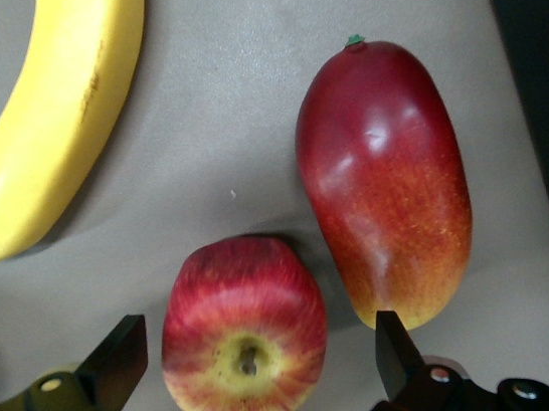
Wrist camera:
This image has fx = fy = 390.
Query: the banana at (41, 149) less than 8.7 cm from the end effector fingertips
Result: No.
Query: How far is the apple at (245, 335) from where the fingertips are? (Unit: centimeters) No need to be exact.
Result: The apple at (245, 335) is 3 cm away.
